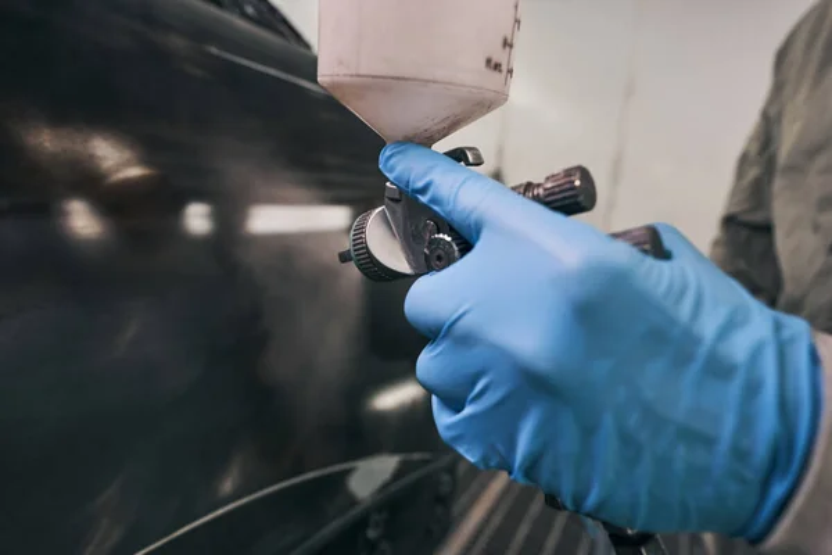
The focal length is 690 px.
**Question:** Nearer to camera: the blue latex glove, or the spray gun located at 441,244?
**Answer:** That's the blue latex glove.

**Question:** Estimate how far the adjustment knob located at 563,192 lies from the spray gun located at 441,244 in the physical scene.
**Answer:** Just about 6.3 cm.

**Question:** Confirm or deny: the adjustment knob located at 563,192 is wider than 3 cm.
**Answer:** no

**Question:** To grasp the blue latex glove, what opening width is needed?
**Answer:** It's about 11.0 cm across.

